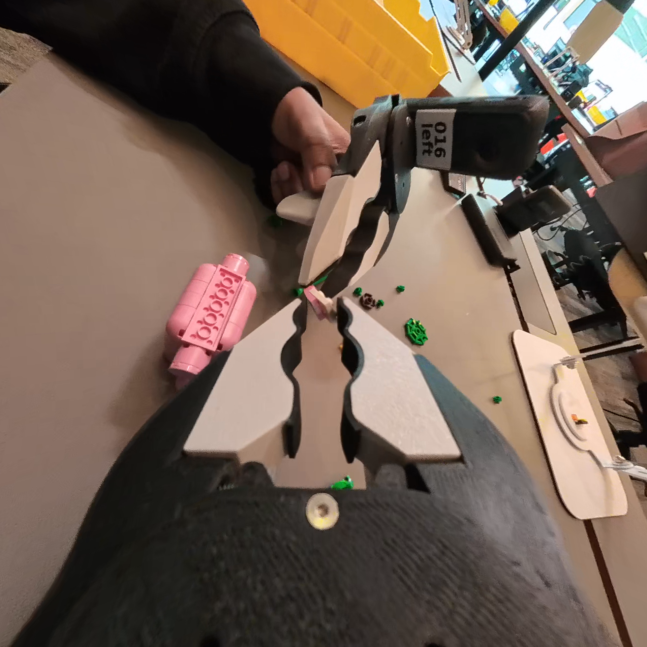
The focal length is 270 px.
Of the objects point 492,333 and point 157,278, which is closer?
point 157,278

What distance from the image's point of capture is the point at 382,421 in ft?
0.23

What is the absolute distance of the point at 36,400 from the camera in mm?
129

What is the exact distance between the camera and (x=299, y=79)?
8.62 inches

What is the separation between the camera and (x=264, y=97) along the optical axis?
218 mm

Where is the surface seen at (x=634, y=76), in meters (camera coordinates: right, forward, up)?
(4.077, 3.564, 3.236)

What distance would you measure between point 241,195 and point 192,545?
0.25m

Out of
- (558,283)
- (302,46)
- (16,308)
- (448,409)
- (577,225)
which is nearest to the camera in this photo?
(448,409)

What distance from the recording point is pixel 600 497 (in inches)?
12.93

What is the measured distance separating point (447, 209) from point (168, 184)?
0.40 meters

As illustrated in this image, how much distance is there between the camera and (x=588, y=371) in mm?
2252

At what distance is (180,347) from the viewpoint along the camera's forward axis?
13.0 cm

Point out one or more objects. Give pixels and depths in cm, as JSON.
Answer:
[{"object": "table", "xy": [70, 245], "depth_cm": 16.1}, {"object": "white plate", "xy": [327, 305], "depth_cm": 13.9}, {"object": "pink block assembly", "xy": [210, 315], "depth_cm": 14.0}]

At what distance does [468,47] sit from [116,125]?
4.043 feet

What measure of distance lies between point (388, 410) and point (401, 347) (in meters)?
0.03

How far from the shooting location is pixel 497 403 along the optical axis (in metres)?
0.31

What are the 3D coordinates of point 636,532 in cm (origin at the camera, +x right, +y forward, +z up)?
(40.0, 34.7, -26.6)

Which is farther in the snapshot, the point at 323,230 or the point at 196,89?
the point at 196,89
